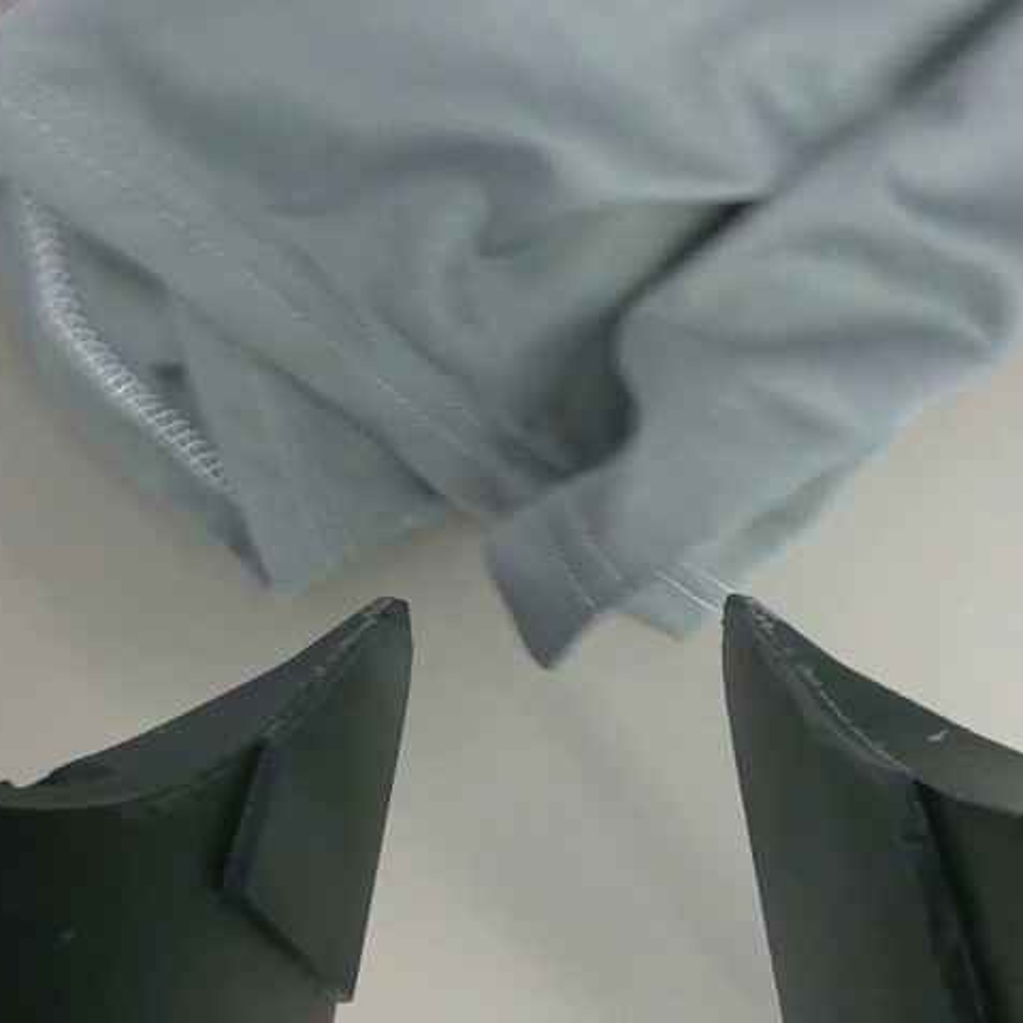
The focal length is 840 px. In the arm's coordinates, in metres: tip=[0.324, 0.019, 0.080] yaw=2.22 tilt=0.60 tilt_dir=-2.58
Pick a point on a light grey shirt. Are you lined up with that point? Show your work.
Light grey shirt: pixel (597, 275)
Spot straight below the gripper: (560, 589)
Error right in the image ~ 0.011 m
Error up in the image ~ 0.059 m
Image right, in the arm's axes = (cos(yaw), sin(yaw)) = (cos(2.22), sin(2.22)) = (-0.605, 0.797)
Image up, in the arm's axes = (-sin(yaw), cos(yaw)) = (-0.797, -0.605)
Move = error right * image right + error up * image up = 0.011 * (-0.605, 0.797) + 0.059 * (-0.797, -0.605) = (-0.054, -0.027) m
New position = tip + move = (0.324, 0.019) + (-0.054, -0.027) = (0.270, -0.008) m
Distance to move = sqrt((-0.054)**2 + (-0.027)**2) = 0.060 m
Lined up (within 0.02 m)? 0.060 >= 0.02, so no
